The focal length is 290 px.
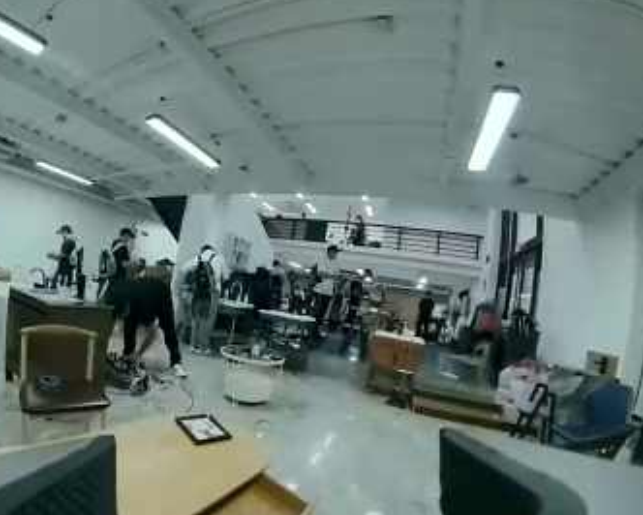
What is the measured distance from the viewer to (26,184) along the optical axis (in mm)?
3465

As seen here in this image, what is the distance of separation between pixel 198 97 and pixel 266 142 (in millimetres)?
865

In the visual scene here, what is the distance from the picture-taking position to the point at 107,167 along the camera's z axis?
4.435 meters

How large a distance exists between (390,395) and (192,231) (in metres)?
4.190

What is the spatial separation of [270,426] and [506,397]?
2632 mm

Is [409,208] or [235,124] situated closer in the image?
[235,124]

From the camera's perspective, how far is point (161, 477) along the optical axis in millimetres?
617

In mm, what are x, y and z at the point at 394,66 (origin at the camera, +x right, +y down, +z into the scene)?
(583, -1479, 2108)

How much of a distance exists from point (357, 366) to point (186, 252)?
11.521 feet

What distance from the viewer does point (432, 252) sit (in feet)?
17.873

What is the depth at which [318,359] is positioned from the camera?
4.003 meters

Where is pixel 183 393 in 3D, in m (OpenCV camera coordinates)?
(-1.211, 1.198, 2.222)

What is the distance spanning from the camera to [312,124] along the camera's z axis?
3.074 meters

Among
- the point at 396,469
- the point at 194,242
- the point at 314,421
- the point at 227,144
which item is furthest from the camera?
the point at 194,242

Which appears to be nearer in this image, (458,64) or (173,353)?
(458,64)

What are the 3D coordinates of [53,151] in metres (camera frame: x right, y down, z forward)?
(-4.182, -1.858, 3.491)

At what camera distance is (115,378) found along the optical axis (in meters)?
2.007

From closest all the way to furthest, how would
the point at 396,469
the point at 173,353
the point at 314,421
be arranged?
the point at 396,469
the point at 314,421
the point at 173,353

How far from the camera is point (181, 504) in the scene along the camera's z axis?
1.761 feet

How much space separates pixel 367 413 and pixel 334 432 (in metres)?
0.700

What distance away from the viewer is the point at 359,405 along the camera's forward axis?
9.564ft

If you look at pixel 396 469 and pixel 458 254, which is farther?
pixel 458 254

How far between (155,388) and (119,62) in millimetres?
3035
